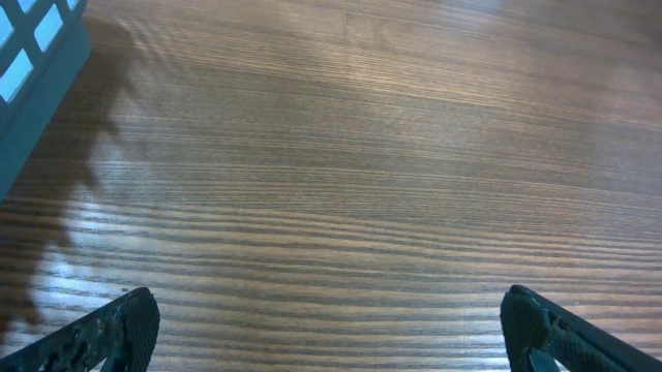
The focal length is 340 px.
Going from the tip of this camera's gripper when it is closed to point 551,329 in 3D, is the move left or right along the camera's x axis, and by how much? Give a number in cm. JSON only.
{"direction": "right", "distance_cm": 4.9}

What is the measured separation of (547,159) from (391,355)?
0.22m

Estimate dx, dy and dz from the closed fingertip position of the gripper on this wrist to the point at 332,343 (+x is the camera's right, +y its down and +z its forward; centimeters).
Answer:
(0.1, 5.1, 8.6)

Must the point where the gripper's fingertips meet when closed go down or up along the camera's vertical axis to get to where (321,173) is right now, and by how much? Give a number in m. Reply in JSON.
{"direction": "up", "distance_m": 0.043}

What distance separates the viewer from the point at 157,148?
215mm

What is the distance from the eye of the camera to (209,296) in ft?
0.59

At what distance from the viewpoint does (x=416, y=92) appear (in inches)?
11.69

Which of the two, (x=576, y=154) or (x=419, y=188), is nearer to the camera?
(x=419, y=188)

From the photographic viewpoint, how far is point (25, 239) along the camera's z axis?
17.3cm

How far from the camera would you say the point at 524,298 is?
3.35 inches

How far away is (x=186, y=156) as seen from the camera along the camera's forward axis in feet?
0.71

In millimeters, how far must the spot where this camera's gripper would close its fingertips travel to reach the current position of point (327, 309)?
100

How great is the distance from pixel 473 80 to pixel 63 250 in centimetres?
34.4

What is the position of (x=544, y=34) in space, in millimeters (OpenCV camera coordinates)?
(256, -184, 401)

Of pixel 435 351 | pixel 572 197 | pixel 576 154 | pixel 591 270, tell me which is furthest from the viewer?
pixel 576 154

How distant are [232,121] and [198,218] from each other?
0.252 ft

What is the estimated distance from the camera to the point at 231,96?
0.25 meters

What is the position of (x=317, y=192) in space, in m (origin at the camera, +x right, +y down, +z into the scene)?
(-0.010, 0.004, 0.225)

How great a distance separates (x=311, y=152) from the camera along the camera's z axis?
0.786 feet

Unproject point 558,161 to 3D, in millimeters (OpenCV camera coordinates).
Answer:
(198, -22, 293)

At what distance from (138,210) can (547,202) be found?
294mm

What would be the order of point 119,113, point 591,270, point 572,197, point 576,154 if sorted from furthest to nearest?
point 576,154, point 572,197, point 591,270, point 119,113

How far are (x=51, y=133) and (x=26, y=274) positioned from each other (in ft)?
0.29

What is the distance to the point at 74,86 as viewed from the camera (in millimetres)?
224

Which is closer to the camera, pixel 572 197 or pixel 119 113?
pixel 119 113

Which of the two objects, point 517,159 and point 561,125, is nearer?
point 517,159

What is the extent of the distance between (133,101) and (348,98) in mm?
156
